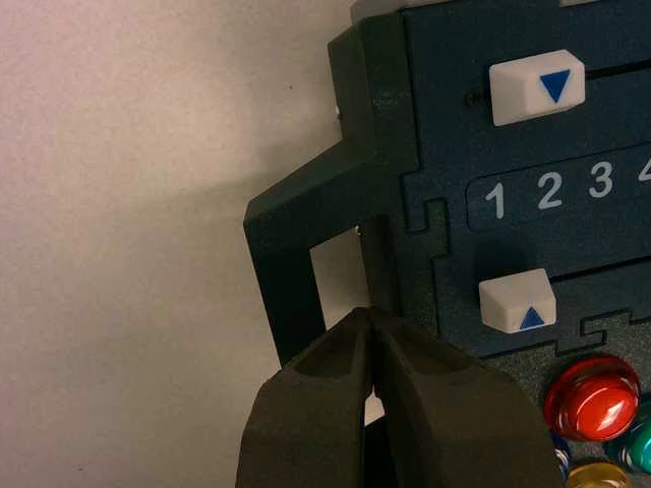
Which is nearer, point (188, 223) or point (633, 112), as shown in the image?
point (633, 112)

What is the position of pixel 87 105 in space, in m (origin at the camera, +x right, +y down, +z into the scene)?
(-0.068, -0.040, 0.128)

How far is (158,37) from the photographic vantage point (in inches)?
4.85

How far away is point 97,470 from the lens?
7.00 inches

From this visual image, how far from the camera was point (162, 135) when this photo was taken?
0.133 m

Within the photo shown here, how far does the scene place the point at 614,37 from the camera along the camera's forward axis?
3.81 inches

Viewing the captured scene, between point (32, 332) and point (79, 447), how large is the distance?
2.09 inches

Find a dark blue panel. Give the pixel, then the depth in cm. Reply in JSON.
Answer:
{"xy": [620, 141], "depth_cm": 10.7}

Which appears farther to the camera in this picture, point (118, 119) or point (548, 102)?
point (118, 119)

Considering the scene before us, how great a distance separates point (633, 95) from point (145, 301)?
0.507ft

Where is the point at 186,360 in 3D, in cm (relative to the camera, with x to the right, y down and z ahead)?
(-5.1, 4.3, 16.2)

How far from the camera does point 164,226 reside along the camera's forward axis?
14.4cm

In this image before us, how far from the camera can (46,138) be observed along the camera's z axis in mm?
131

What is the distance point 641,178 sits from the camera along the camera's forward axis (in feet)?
0.367

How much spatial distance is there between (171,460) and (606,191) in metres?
0.183

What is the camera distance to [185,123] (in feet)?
0.434

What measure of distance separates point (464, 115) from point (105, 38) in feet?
0.324
